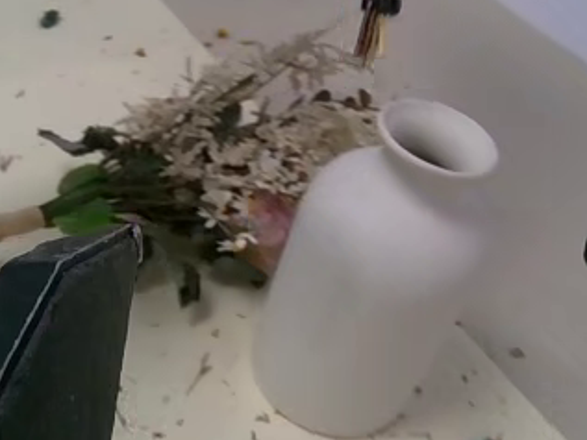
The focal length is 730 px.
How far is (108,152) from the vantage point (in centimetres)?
36.2

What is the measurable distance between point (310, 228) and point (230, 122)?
0.332 feet

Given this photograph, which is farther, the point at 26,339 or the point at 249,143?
the point at 249,143

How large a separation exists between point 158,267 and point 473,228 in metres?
0.168

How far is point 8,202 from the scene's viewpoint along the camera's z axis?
37.2 centimetres

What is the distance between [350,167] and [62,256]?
20.3cm

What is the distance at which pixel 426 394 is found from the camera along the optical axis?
1.174ft

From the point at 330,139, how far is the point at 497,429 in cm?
16.1

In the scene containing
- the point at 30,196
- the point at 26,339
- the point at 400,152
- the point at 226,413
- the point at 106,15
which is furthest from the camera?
the point at 106,15

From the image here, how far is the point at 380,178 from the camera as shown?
265mm

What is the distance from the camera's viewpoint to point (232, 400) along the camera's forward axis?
0.325m

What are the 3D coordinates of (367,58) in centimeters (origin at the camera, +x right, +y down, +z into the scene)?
(3.7, -8.0, 35.6)

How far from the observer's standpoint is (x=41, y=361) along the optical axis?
68 mm

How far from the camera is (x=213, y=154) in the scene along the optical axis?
0.349 meters

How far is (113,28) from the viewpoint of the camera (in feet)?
1.746

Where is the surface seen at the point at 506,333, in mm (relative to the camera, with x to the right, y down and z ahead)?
(118, 62, 405)

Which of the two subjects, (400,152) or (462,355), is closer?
(400,152)

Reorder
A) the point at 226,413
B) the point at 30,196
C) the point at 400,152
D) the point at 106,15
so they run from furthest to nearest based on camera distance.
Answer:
1. the point at 106,15
2. the point at 30,196
3. the point at 226,413
4. the point at 400,152

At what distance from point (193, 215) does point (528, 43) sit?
1.671 feet

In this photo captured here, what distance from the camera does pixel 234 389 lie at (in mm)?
329

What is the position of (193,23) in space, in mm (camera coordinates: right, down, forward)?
(-79, -157, 575)

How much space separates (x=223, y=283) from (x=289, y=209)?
0.051m
